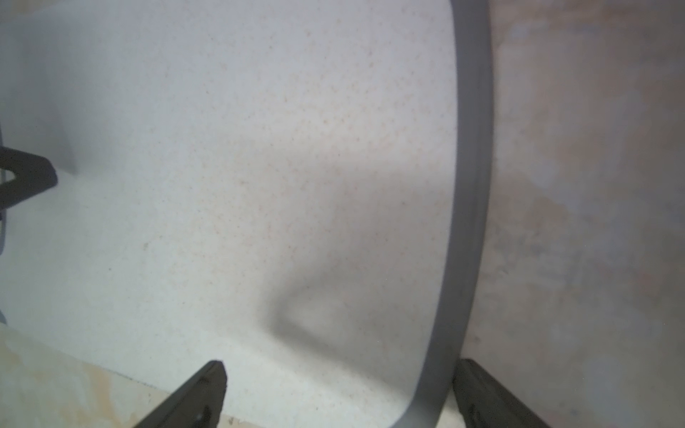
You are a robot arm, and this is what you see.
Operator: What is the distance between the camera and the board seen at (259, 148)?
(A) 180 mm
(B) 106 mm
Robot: B
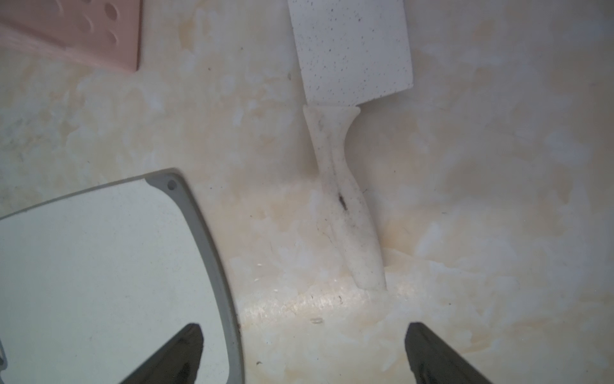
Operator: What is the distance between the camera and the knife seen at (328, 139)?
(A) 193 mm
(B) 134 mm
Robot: B
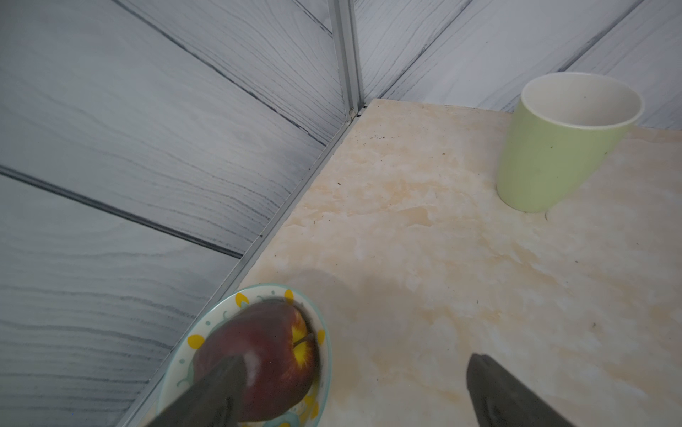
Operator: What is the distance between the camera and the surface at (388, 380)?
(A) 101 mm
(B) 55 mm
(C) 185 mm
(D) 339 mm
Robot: C
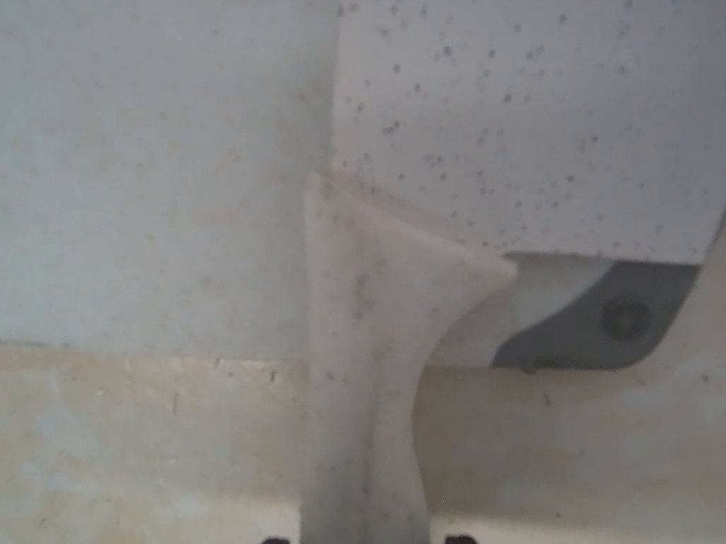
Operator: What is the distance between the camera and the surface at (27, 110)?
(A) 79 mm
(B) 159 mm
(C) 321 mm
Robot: A
